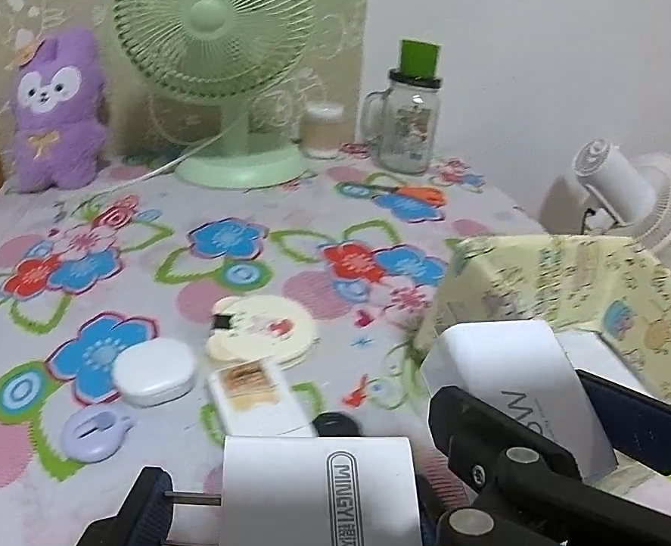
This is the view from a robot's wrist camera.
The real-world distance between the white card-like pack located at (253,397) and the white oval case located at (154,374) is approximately 7 centimetres.
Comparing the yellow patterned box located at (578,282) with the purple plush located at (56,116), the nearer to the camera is the yellow patterned box.
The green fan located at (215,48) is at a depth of 42 centimetres.
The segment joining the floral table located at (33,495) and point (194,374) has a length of 13 centimetres.
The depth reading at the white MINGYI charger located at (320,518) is 9 centimetres.
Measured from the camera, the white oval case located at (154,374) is 27 centimetres away.
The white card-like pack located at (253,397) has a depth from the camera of 25 centimetres.
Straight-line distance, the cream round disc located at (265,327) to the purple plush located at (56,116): 41 centimetres.
